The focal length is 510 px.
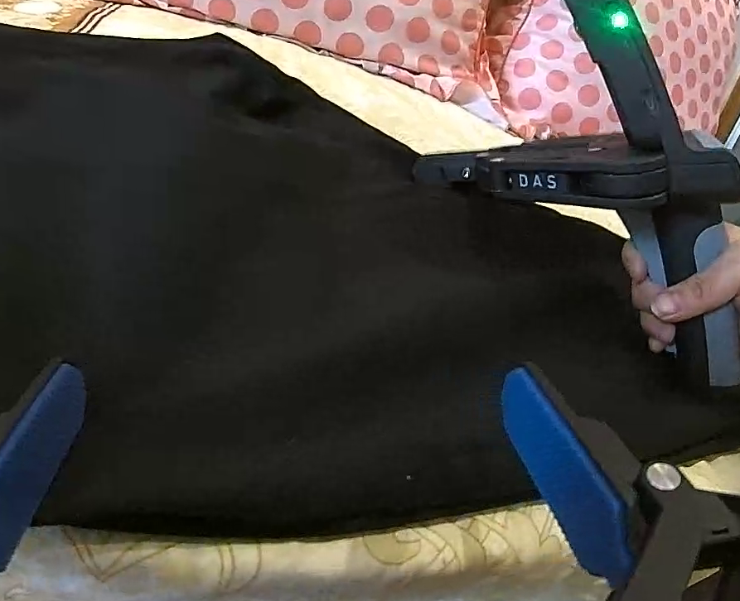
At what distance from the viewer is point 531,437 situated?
10.5cm

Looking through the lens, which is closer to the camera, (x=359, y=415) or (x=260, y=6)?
(x=359, y=415)

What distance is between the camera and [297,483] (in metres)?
0.121

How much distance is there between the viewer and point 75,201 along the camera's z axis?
150mm

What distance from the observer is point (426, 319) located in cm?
18.9

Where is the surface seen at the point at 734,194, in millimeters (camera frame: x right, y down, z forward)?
(157, -37, 173)

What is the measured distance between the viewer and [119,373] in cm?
11.6

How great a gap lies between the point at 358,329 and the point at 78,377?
94 mm

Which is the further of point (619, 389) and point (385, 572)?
point (619, 389)

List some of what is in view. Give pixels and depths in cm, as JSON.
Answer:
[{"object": "yellow patterned bedcover", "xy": [298, 593], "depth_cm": 11.1}]

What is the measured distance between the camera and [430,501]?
13.6 cm

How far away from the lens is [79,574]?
0.090 meters

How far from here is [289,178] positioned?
0.698 feet

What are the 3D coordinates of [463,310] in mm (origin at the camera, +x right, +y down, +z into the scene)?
(37, 5, 202)

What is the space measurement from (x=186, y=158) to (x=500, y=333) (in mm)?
147

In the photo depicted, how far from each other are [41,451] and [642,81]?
24.0 centimetres

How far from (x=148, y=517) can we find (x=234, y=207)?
0.123 meters

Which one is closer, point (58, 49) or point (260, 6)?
point (58, 49)
